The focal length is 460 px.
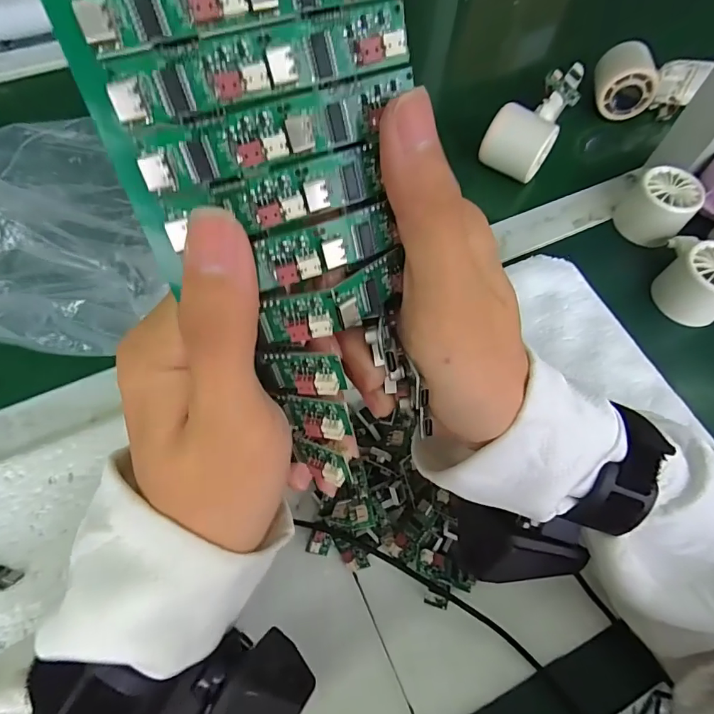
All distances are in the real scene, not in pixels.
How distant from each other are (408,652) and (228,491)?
200 mm

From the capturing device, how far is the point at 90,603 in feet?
0.453

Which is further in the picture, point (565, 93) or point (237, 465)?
point (565, 93)

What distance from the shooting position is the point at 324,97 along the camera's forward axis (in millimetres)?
124

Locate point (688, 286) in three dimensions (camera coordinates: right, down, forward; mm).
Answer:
(264, -56, 363)

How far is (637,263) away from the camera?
0.425m

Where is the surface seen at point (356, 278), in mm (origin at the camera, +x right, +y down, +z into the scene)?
(0, -24, 138)

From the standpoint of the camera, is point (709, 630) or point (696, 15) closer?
point (709, 630)

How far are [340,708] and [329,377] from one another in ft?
0.723

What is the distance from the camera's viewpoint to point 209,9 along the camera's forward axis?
0.351ft

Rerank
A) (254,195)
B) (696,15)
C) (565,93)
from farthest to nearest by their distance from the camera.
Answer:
(696,15), (565,93), (254,195)

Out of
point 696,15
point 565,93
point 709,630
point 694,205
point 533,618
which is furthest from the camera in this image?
point 696,15

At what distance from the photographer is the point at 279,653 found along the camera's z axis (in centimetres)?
17.8

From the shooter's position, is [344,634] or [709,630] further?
[344,634]

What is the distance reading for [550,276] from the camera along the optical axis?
0.387 m

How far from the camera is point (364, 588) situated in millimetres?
280

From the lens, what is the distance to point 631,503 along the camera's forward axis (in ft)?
0.639

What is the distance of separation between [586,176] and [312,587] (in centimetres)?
54.2

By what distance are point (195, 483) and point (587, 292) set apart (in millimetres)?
355

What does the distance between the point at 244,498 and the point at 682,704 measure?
10.71 inches

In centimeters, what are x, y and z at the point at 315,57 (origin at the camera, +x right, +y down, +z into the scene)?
(-1.1, -7.9, 12.0)

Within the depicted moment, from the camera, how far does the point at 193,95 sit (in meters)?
0.114

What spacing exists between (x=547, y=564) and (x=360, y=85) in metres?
0.220
